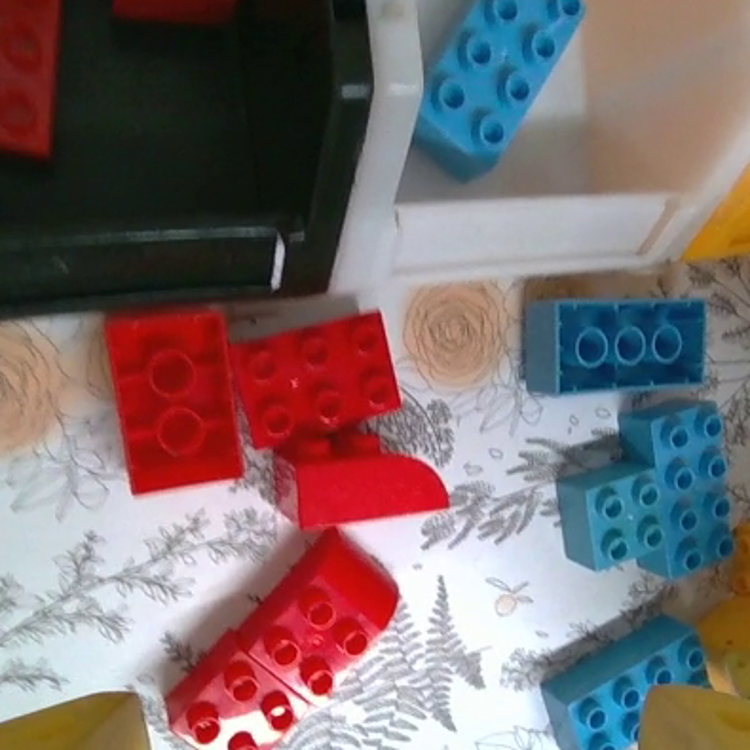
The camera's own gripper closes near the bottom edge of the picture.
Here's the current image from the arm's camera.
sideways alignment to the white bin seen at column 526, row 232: 40 mm right.
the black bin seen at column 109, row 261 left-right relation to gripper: Left.
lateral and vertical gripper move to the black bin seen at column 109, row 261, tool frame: 67 mm left; 36 mm up.
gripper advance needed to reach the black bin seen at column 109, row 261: 109 mm.
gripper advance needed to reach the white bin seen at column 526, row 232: 151 mm.
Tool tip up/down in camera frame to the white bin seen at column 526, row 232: Up.
